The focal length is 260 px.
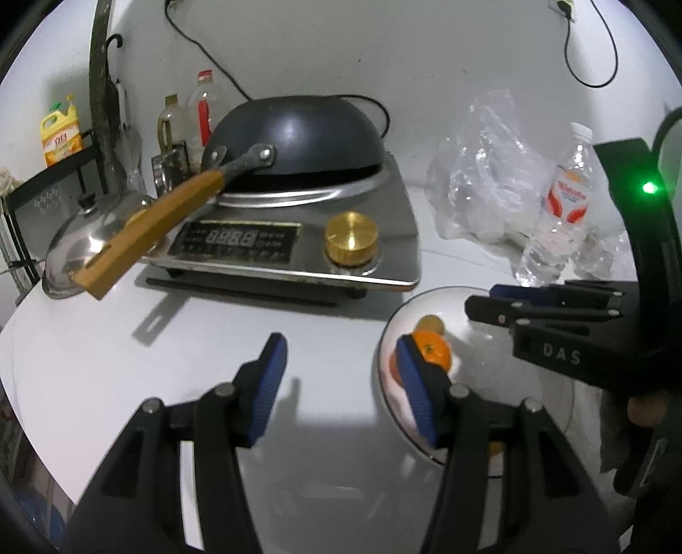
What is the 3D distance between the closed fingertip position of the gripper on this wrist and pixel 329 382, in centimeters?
7.7

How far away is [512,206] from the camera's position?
278 mm

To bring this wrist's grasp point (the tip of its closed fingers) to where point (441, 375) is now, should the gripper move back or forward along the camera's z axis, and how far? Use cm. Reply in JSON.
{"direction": "back", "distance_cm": 4.5}

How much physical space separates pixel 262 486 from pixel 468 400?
141 millimetres

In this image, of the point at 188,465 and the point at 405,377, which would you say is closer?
the point at 405,377

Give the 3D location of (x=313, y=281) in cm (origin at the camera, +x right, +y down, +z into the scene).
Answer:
(-2.0, 0.4, 19.7)

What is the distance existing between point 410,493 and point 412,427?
1.96 inches

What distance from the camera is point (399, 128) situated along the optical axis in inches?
19.48

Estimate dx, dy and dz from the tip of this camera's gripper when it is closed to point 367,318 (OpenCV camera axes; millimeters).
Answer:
(27, 6, 115)

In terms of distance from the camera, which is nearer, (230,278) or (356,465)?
(356,465)

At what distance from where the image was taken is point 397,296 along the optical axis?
26.9 centimetres

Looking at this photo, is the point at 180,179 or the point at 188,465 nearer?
the point at 188,465

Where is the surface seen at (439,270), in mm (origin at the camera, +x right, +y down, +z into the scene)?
(125, -6, 308)

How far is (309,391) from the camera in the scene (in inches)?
7.21

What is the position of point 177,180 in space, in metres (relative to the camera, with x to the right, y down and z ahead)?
(-0.353, -0.209, 0.465)

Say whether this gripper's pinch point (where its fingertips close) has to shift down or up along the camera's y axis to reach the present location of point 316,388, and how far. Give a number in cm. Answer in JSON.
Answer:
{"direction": "down", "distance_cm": 5.1}

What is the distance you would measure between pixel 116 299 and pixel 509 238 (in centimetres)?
57.6

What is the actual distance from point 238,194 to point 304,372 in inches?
7.33

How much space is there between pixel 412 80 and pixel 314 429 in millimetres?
605

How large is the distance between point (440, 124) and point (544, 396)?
53.8 cm

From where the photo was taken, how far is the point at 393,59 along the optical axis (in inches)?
15.65

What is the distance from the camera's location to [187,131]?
447 millimetres

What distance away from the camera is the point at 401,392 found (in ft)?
0.529

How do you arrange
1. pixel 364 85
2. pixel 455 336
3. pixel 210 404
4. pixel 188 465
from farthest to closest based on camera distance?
pixel 364 85
pixel 455 336
pixel 188 465
pixel 210 404

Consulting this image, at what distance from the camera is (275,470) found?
0.132m

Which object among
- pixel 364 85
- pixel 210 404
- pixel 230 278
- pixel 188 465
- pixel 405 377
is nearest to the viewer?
pixel 210 404

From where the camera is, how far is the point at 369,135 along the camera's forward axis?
0.348 m
